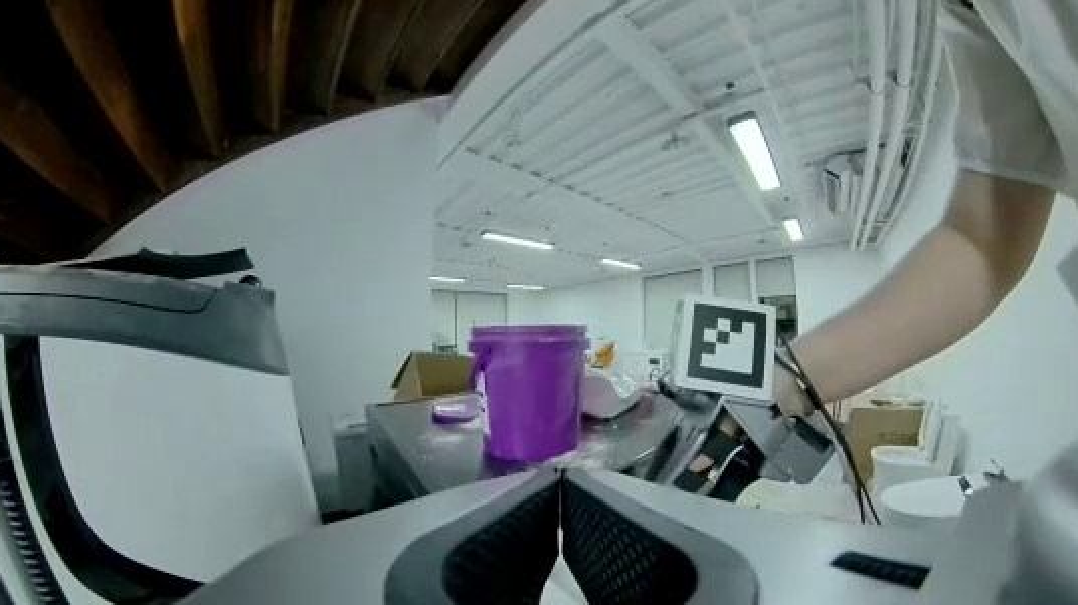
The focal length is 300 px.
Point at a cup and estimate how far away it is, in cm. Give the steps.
Location: (527, 388)
Edges: (484, 395), (579, 393)
Size in the image = √((579 - 484)² + (395 - 393)²) = 95 px
True size ≈ 11.7 cm
Depth = focal length × true size / size in the image = 300 × 11.7 / 95 = 36.9 cm
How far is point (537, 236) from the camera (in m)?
4.395
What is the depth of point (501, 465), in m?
0.334
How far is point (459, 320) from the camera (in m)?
5.119
